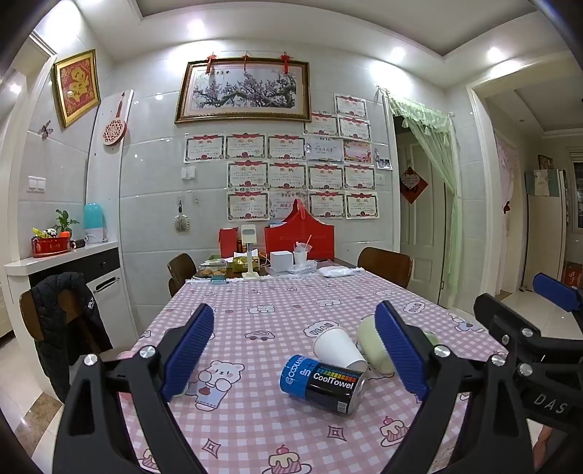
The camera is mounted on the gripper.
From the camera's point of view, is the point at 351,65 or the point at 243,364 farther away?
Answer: The point at 351,65 is the farther one.
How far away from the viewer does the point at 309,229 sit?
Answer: 4.3 ft from the camera.
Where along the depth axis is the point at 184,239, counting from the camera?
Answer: Roughly 4.5 ft from the viewpoint.
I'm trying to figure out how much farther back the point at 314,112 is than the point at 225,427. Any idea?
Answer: The point at 314,112 sits 4.0 ft further back.
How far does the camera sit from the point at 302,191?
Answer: Its depth is about 4.9 ft.
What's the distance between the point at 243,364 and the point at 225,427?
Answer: roughly 0.5 ft
